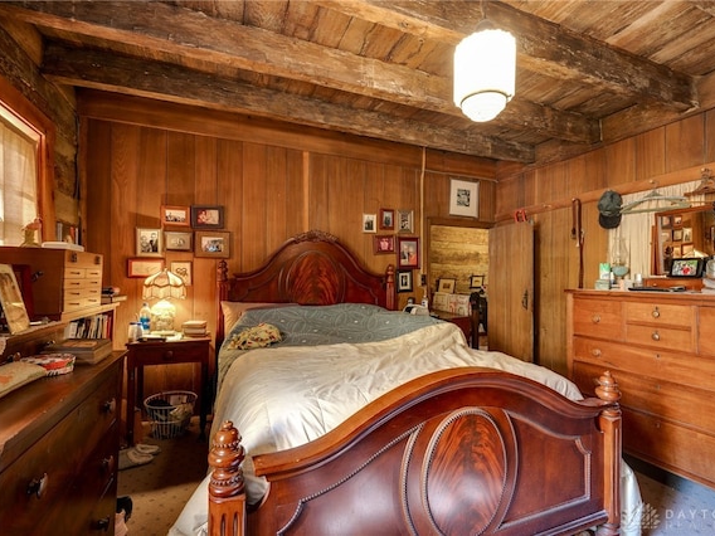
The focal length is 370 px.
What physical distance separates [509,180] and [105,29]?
155 inches

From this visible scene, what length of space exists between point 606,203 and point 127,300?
4.10 metres

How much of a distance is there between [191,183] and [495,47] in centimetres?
262

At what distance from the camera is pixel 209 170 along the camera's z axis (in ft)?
10.6

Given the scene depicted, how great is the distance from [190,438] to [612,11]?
380 centimetres

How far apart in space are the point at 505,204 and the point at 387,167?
156 cm

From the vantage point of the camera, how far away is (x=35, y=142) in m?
2.27

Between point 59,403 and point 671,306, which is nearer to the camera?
point 59,403

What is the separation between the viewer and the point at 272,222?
3.43 metres

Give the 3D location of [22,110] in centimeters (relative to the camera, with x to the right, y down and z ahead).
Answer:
(-183, -86, 201)

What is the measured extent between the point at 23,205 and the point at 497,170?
4379 millimetres

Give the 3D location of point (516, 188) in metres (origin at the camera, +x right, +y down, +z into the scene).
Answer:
(1.84, -0.92, 4.26)

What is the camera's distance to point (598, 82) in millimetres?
2231

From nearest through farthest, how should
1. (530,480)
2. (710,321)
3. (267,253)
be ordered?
1. (530,480)
2. (710,321)
3. (267,253)

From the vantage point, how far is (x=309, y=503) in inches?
43.2

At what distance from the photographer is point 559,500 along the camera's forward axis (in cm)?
145

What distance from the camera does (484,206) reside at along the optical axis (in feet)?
14.6

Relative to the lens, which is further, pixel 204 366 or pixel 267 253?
pixel 267 253

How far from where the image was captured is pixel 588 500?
150cm

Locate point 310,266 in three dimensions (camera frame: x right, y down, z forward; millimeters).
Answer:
(-437, -18, 3412)

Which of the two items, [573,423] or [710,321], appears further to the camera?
[710,321]

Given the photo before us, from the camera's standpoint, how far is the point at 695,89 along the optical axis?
8.68 feet

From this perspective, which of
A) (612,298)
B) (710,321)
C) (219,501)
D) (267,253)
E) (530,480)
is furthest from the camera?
(267,253)
